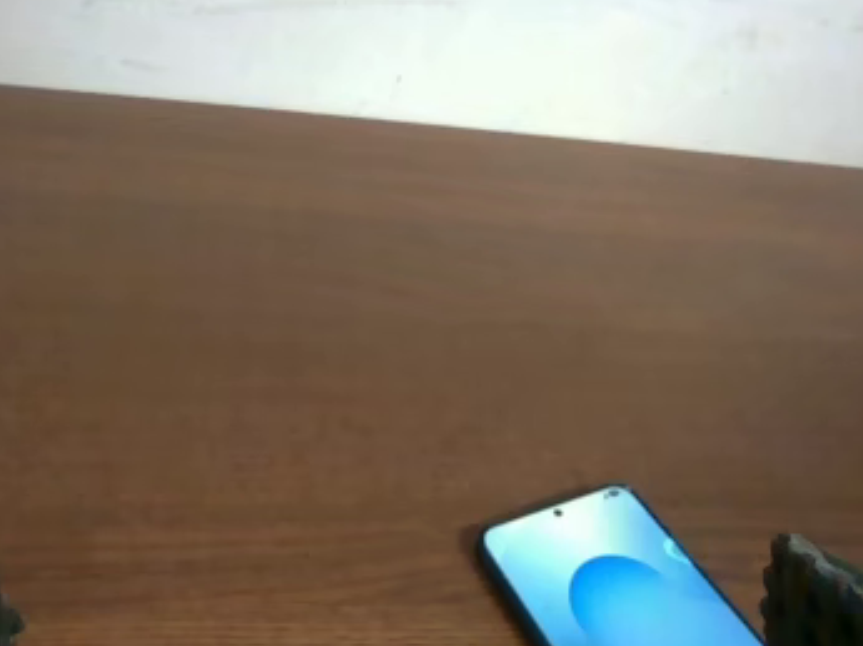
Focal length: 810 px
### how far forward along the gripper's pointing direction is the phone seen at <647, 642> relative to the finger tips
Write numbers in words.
thirteen centimetres

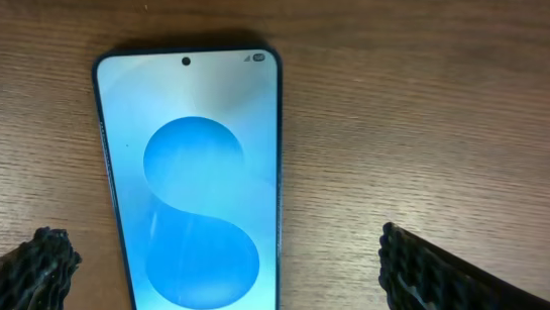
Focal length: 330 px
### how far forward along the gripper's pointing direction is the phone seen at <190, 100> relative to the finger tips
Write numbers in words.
six centimetres

